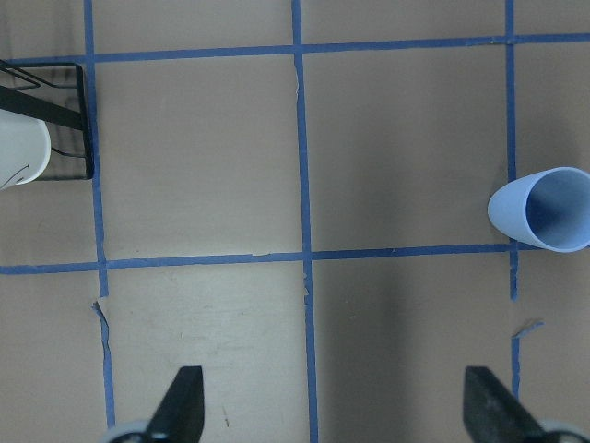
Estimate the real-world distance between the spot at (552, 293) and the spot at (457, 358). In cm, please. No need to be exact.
14 centimetres
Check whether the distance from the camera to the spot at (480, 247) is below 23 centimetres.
no
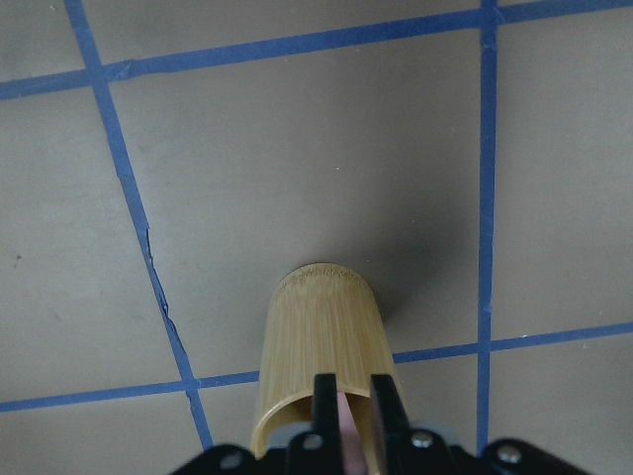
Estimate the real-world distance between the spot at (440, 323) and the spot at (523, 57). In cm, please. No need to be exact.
19 centimetres
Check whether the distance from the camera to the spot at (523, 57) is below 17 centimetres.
no
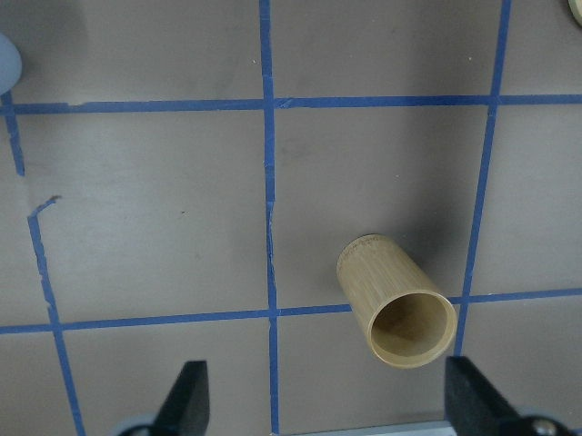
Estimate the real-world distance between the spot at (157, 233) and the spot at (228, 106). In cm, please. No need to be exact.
15 centimetres
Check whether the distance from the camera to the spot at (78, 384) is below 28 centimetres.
no
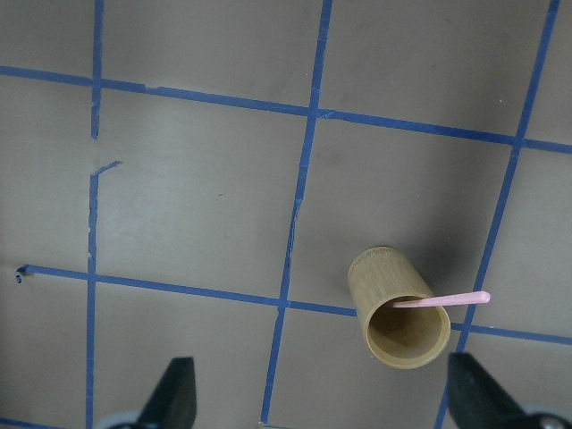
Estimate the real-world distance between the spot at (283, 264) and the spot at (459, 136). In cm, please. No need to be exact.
26 centimetres
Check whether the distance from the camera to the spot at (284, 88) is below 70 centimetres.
yes
